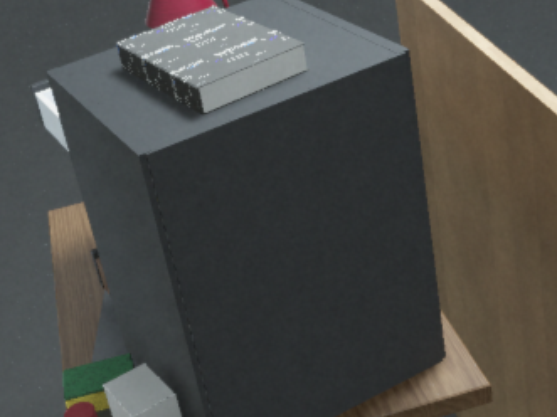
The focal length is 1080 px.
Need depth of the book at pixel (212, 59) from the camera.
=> 1154 millimeters
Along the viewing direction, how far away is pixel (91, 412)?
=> 1313 millimeters
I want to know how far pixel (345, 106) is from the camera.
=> 1153 millimeters
